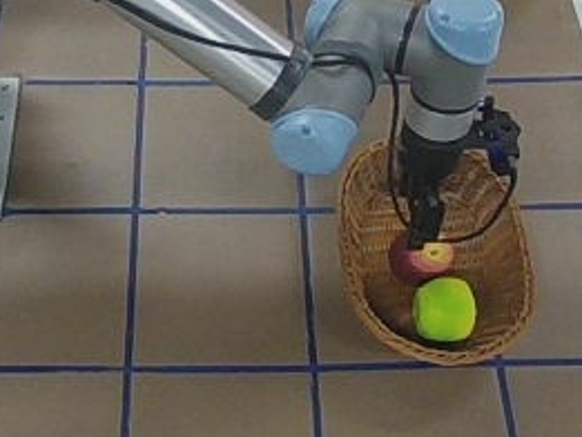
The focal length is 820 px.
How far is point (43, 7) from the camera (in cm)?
138.6
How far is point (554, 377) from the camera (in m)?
1.05
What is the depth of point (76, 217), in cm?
118.1
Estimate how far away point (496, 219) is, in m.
1.12
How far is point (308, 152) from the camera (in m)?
0.78
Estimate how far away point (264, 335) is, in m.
1.09
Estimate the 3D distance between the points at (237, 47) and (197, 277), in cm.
43.8
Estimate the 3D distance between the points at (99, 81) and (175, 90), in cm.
12.2
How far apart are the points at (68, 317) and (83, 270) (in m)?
0.07
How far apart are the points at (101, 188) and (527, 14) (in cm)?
76.7
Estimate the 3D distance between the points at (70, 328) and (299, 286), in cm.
31.4
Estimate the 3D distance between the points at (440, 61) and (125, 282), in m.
0.52
